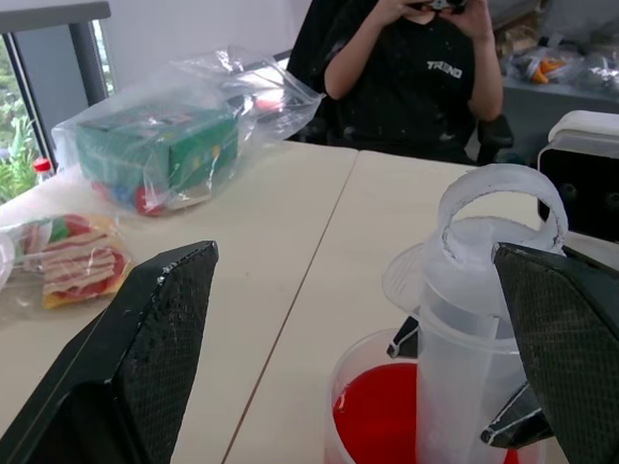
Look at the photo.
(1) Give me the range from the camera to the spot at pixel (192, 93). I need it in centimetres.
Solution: 56.4 cm
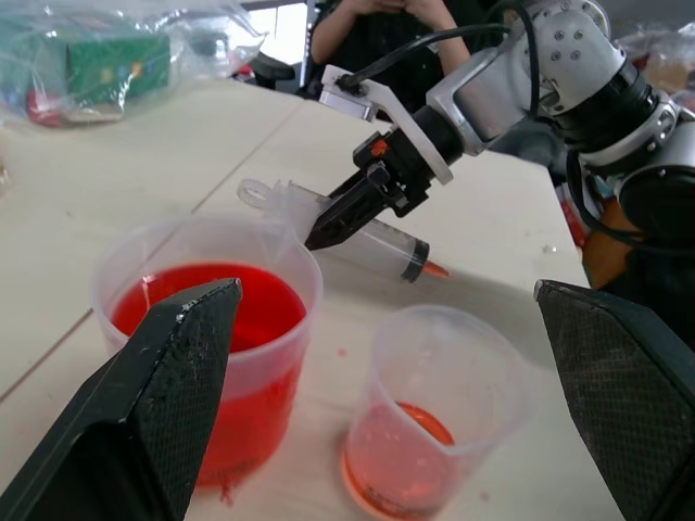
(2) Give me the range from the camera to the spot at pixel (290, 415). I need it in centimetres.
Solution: 24.5 cm
